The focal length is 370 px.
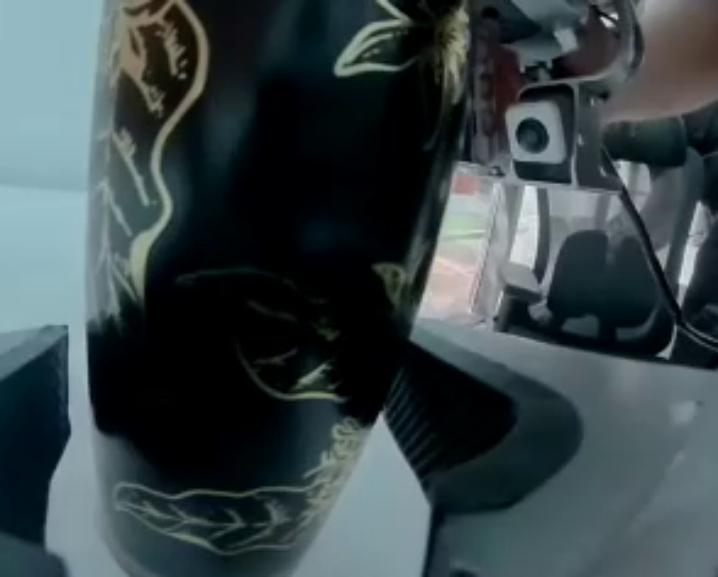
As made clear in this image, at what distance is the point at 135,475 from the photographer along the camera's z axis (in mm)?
95

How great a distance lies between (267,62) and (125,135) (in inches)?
1.34

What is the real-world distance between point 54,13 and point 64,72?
90mm

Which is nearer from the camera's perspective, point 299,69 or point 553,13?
point 299,69

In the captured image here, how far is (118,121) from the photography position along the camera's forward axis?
0.059 metres

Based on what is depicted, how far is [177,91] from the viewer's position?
5.4 cm

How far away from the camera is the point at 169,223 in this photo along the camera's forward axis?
64 millimetres

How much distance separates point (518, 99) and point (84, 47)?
1.730ft

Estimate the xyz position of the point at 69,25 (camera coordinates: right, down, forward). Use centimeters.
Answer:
(-37.8, -33.8, 30.2)

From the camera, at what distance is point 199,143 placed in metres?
0.058

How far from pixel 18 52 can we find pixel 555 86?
1.934ft

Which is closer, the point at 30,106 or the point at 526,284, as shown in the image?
the point at 30,106

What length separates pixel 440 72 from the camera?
70 mm

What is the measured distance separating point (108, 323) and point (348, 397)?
6.0cm

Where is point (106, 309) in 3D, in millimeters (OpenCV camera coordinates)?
(-58, 9, 77)

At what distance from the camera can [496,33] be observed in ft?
0.547

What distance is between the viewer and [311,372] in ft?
0.277

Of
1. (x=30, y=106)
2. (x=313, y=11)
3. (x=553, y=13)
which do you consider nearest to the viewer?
(x=313, y=11)

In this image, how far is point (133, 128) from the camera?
0.058 metres

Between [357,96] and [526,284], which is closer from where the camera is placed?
[357,96]

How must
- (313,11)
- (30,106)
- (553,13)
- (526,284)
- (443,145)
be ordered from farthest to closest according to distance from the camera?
(526,284), (30,106), (553,13), (443,145), (313,11)

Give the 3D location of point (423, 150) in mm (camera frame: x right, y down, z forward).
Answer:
(14, -27, 75)

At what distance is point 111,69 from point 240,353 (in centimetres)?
6.8
